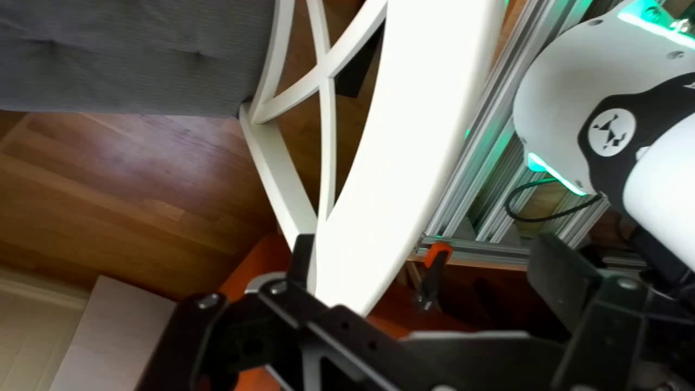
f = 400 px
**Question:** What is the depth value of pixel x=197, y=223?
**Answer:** 1424mm

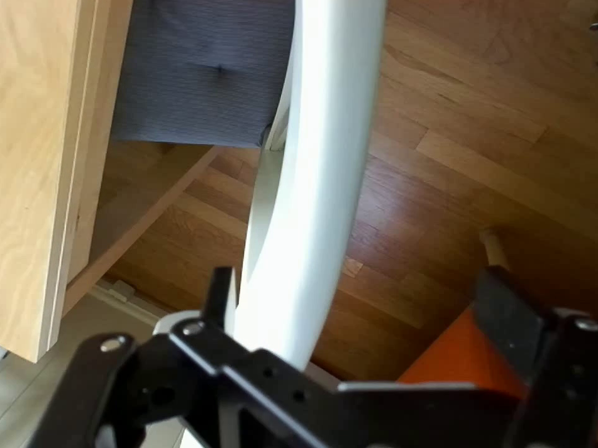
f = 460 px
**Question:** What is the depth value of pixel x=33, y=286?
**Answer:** 453mm

